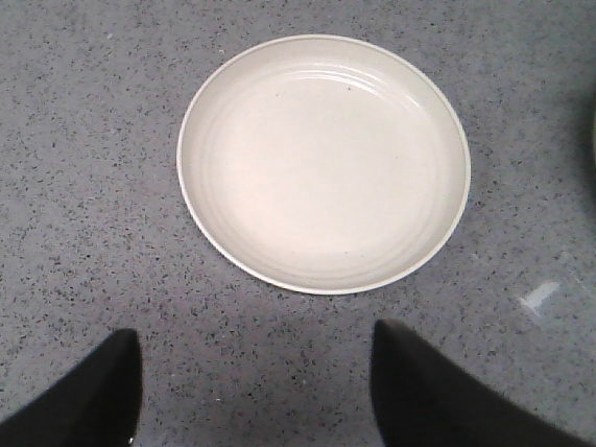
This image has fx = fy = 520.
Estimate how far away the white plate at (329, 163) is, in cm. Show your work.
Actual span ≈ 19.3 cm
Edges: (177, 163), (469, 163)
Apparent span = 469 - 177 = 292 px
Distance = focal length * actual span / apparent span = 520 * 19.3 / 292 = 34.4 cm
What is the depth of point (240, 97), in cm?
38.0
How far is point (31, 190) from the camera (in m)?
0.368
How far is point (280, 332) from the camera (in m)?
0.330
